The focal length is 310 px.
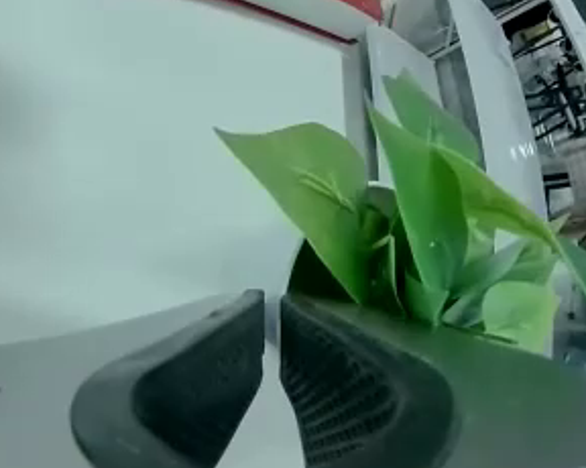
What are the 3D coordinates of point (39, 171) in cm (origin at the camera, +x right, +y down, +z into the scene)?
(-14.1, -2.6, 13.8)

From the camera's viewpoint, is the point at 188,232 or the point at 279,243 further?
the point at 279,243

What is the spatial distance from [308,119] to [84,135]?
181 millimetres

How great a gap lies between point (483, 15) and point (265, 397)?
1.770 m

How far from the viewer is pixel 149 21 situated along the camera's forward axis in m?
0.169

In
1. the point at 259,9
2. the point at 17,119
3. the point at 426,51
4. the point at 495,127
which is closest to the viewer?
the point at 17,119

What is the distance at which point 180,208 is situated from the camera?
0.189 meters

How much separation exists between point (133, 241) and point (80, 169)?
5.2cm

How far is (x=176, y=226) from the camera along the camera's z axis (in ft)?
0.615

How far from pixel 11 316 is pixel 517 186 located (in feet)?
4.345

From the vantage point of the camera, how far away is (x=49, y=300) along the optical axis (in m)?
0.144

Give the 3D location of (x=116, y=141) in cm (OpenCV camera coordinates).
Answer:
(-10.8, -5.2, 16.3)

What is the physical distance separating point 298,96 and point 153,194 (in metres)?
0.153

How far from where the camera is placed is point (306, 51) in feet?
0.851

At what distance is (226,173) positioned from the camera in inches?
8.22

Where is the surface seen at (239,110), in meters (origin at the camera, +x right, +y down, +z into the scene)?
(-0.041, -0.091, 0.215)

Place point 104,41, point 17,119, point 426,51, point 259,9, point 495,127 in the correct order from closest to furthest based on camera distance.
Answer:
point 17,119 < point 104,41 < point 259,9 < point 495,127 < point 426,51

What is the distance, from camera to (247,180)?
0.719 feet

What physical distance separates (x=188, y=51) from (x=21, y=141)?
0.130 m

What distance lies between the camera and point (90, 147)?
0.154 meters

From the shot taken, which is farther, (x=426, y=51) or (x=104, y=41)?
(x=426, y=51)

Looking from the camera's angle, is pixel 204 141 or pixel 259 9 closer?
pixel 204 141

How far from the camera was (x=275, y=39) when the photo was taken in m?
0.238
